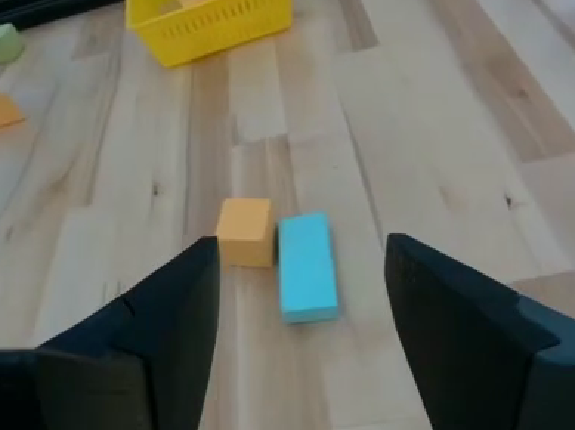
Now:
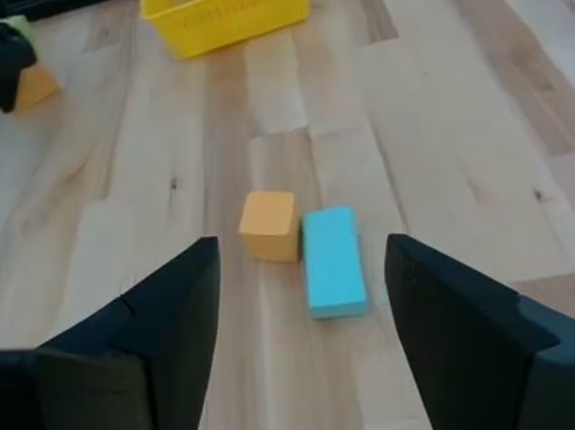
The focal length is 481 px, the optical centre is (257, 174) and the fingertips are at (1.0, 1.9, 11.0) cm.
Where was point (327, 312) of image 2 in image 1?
[300, 317]
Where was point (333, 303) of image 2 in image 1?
[306, 308]
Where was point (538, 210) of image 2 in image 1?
[508, 215]
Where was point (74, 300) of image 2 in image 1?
[53, 307]
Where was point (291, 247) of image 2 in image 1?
[267, 253]
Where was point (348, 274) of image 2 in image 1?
[320, 279]
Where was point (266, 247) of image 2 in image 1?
[242, 253]
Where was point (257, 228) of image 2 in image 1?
[234, 234]
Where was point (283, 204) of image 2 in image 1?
[259, 210]
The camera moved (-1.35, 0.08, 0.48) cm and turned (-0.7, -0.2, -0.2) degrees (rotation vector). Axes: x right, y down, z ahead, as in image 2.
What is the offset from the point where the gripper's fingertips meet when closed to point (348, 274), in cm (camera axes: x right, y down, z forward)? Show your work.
Match in image 1: (320, 279)
Lens distortion: small
With the camera's turn undone = (320, 279) rotated by (0.7, 0.2, 0.2) degrees = (321, 273)
Disparity in x = 321 - 348 = -27 px
Pixels from centre = 321 - 257 = 64 px
Depth = (focal length * move right - pixels from centre * move ahead) / disparity = (481 * (-1.35) - 64 * 0.48) / (-27) = (-649.35 - 30.72) / (-27) = -680.07 / (-27) = 25.2 cm
Right of the camera = (x - centre x) * depth / focal length = (348 - 257) * 25.2 / 481 = 4.8 cm
Down from the camera = (y - centre y) * depth / focal length = (274 - 174) * 25.2 / 481 = 5.2 cm
From the fingertips = (right, down, depth) - fingertips = (4.8, 5.2, 25.2) - (1.0, 1.9, 11.0) = (3.8, 3.3, 14.2) cm
Would the fingertips close on that exact spot? no
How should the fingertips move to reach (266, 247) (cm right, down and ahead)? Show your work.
Match in image 1: (242, 253)
Lens distortion: small
With the camera's turn undone = (242, 253) rotated by (0.7, 0.2, 0.2) degrees = (243, 247)
Disparity in x = 243 - 266 = -23 px
Pixels from centre = 243 - 257 = -14 px
Depth = (focal length * move right - pixels from centre * move ahead) / disparity = (481 * (-1.35) - (-14) * 0.48) / (-23) = (-649.35 - (-6.72)) / (-23) = -642.63 / (-23) = 27.9 cm
Right of the camera = (x - centre x) * depth / focal length = (266 - 257) * 27.9 / 481 = 0.5 cm
Down from the camera = (y - centre y) * depth / focal length = (247 - 174) * 27.9 / 481 = 4.2 cm
From the fingertips = (right, down, depth) - fingertips = (0.5, 4.2, 27.9) - (1.0, 1.9, 11.0) = (-0.5, 2.3, 16.9) cm
Would the fingertips close on that exact spot? no
